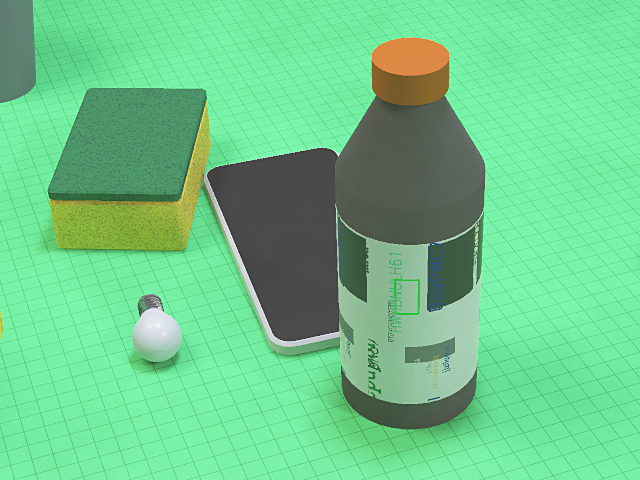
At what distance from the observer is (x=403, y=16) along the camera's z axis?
0.94 m

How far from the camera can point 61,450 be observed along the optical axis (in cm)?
62.0

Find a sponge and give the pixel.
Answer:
(131,170)

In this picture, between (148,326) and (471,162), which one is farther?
(148,326)

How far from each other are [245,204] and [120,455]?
0.18m

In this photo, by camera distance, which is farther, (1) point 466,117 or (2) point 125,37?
(2) point 125,37

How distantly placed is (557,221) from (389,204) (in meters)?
0.21

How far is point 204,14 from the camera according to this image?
94.6 cm

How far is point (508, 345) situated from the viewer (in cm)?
66.6

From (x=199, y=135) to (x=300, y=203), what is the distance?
0.07 metres

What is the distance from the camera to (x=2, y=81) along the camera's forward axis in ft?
2.79

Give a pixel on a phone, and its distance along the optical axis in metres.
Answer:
(284, 243), 0.723 metres

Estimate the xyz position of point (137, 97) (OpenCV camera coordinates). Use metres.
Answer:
(-0.100, -0.078, 0.788)

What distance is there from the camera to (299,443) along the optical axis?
618 mm

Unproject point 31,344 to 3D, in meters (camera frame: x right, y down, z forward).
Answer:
(-0.137, 0.049, 0.678)

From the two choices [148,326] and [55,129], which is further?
[55,129]

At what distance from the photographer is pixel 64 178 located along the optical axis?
725 mm

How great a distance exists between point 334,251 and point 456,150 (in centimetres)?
16.9

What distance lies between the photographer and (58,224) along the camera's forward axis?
2.386 feet
